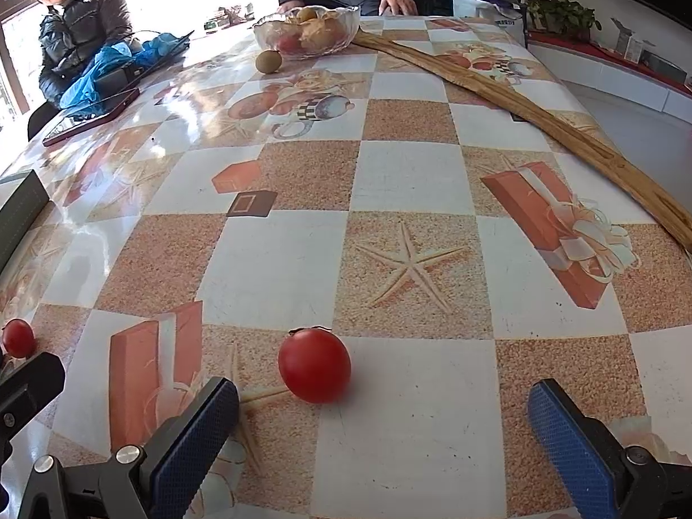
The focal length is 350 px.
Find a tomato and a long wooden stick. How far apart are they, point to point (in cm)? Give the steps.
Tomato: at (313, 359), depth ~ 10.1 cm
Long wooden stick: at (655, 193), depth ~ 15.7 cm
Gap in the image plane ~ 20.0 cm
Depth gap = 15.7 - 10.1 = 5.6 cm
Total distance = sqrt(gap in the image plane**2 + depth gap**2) = sqrt(20.0**2 + 5.6**2) = 20.8 cm
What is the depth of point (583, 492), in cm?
6.4
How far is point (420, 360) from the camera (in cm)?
12.1
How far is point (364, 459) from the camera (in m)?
0.100
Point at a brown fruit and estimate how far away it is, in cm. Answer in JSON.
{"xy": [269, 60], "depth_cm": 28.2}
